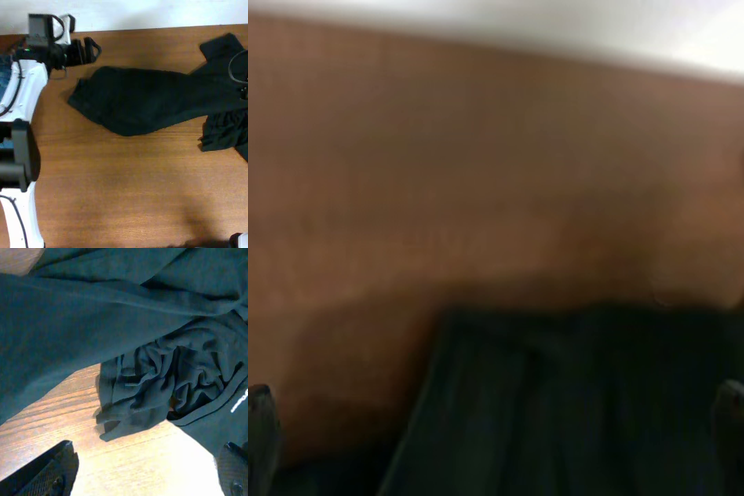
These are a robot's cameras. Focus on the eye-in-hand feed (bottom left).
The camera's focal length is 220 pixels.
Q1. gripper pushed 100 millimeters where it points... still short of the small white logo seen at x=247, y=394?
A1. Yes

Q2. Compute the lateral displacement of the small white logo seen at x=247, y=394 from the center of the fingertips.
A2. Roughly 12.5 centimeters to the right.

